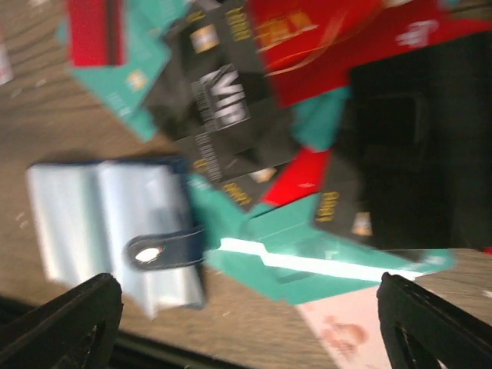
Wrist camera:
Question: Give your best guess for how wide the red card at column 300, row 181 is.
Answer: Close to 2.0 centimeters.

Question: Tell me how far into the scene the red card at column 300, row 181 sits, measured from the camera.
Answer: That's 15.5 centimeters.

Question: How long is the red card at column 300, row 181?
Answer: around 3.6 centimeters

